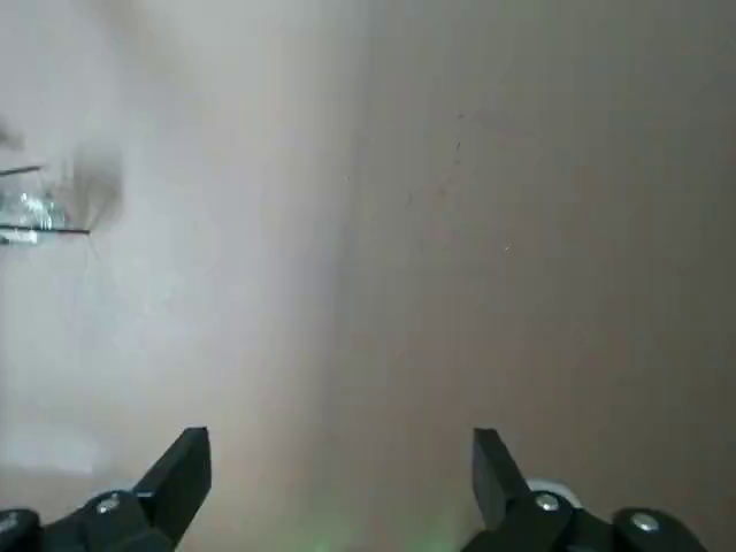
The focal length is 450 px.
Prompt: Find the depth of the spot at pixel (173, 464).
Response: 11.5cm from the camera.

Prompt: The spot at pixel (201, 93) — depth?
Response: The spot at pixel (201, 93) sits about 59.0cm away.

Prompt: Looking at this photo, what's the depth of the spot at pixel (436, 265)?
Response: The depth is 60.2cm.

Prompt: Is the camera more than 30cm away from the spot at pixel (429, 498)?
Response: Yes.

